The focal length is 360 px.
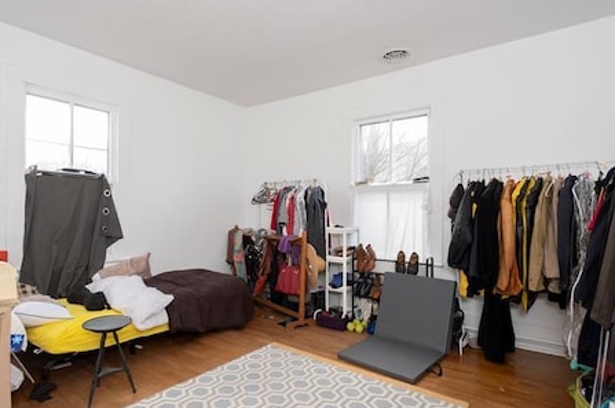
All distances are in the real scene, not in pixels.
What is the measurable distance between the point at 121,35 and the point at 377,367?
11.2 ft

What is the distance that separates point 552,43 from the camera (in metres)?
3.31

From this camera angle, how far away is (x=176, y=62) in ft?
11.7

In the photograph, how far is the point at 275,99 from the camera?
4866mm

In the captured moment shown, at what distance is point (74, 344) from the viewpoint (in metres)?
2.21

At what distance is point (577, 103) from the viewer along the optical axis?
10.6 ft

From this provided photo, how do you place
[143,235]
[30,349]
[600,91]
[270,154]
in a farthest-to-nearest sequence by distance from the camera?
[270,154], [143,235], [600,91], [30,349]

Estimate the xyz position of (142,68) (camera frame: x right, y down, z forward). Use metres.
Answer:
(-1.78, -1.45, 3.69)

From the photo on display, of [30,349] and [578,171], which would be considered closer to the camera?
[30,349]

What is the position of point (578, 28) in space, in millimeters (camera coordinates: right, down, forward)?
(2140, -1411, 3235)

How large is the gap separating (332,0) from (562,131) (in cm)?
218

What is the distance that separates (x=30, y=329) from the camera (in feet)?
7.24

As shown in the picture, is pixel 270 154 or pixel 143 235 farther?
pixel 270 154

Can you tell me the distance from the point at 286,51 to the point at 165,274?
8.46 ft

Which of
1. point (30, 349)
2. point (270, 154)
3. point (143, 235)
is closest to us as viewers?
point (30, 349)

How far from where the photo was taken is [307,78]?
163 inches

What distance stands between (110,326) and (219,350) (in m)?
1.08

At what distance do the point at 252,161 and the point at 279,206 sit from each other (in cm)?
111

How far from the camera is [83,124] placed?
3.32 m

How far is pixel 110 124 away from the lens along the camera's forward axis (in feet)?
11.6

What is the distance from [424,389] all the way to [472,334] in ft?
4.17

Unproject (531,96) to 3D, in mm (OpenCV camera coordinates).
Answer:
(1889, -917, 3391)

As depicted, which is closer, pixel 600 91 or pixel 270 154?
pixel 600 91
